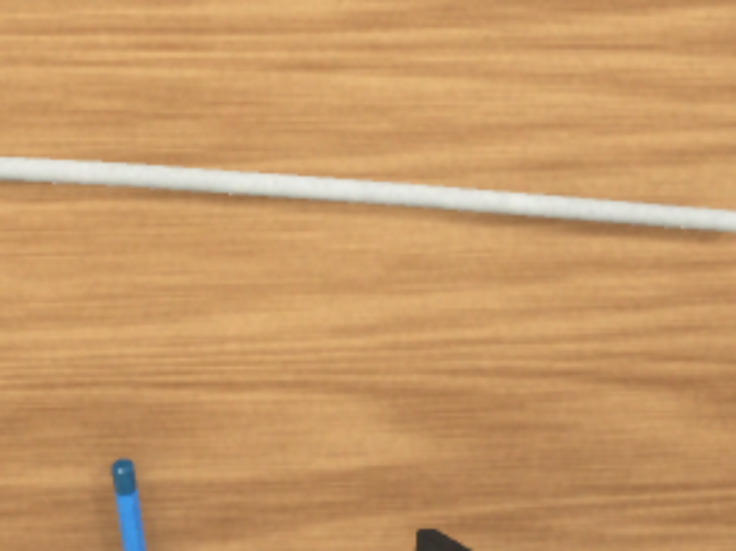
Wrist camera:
(1) Which lies at a shorter distance from the camera: the spot at pixel <177, 469> or the spot at pixel <37, 320>? Answer in a sentence.
Solution: Checking the spot at pixel <177, 469> against the spot at pixel <37, 320>, the one with less depth is the spot at pixel <37, 320>.
(2) Give me the range from the camera to the spot at pixel <442, 144>. Answer in a sentence.
Solution: The photo places the spot at pixel <442, 144> at a depth of 8.8 inches.
(3) Estimate depth: the spot at pixel <12, 185>. Answer in a sentence.
Solution: The camera is separated from the spot at pixel <12, 185> by 7.7 inches.
(4) Is the spot at pixel <696, 45> nearer than 16 inches to the camera or not?
Solution: Yes
